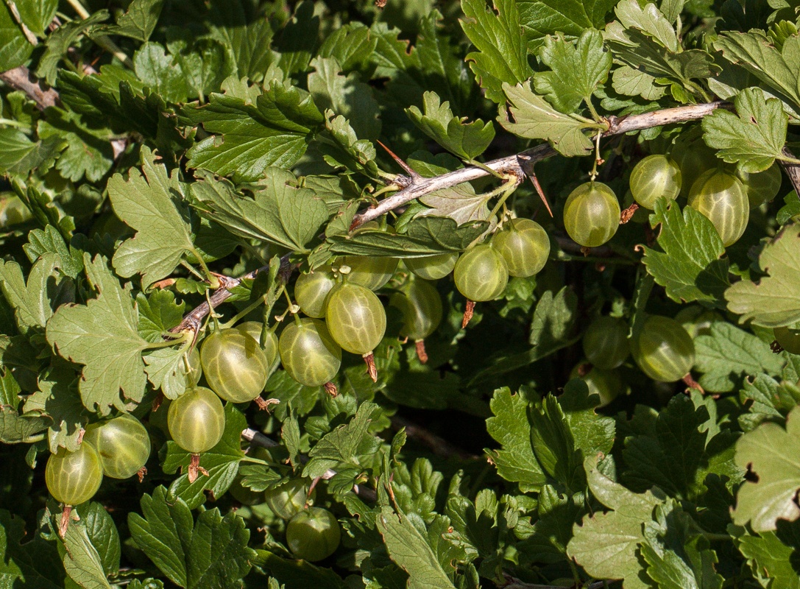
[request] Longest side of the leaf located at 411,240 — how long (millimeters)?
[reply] 35 mm
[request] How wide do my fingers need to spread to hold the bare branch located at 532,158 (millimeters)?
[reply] 6 mm
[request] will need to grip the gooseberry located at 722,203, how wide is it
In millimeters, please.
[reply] 12 mm
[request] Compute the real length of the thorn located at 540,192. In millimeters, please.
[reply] 12 mm
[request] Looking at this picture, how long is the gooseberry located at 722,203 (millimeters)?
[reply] 18 mm
